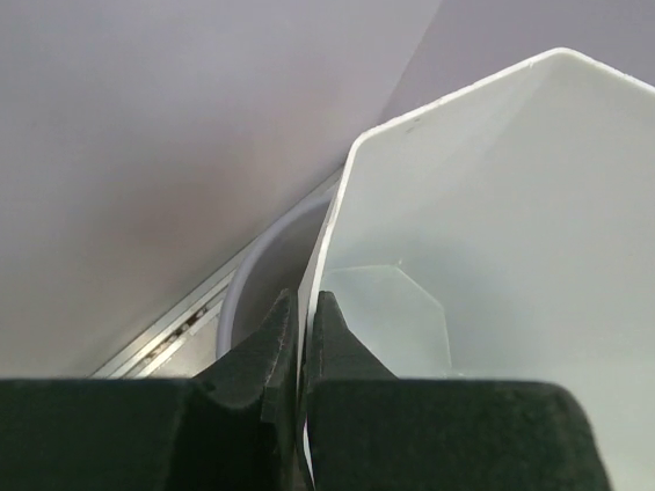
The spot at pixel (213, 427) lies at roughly 4.3 cm from the camera.
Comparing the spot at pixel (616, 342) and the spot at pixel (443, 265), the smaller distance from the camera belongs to the spot at pixel (616, 342).
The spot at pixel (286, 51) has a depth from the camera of 33.1 cm.
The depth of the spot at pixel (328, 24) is 35.3 cm.
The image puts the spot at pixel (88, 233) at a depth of 29.3 cm.
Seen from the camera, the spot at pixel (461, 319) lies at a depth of 27.5 cm.
